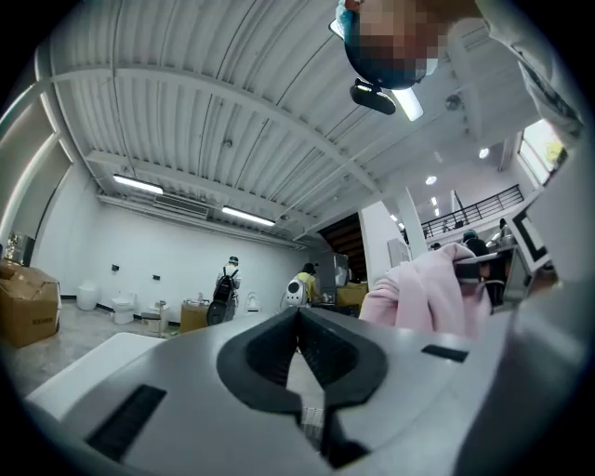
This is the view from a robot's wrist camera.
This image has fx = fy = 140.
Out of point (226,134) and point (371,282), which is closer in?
point (226,134)

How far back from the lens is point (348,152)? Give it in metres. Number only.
1.8

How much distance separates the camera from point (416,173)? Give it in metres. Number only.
1.8

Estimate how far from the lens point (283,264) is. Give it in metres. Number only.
4.7

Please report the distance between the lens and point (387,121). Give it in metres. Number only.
1.3

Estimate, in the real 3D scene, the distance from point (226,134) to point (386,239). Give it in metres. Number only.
3.9

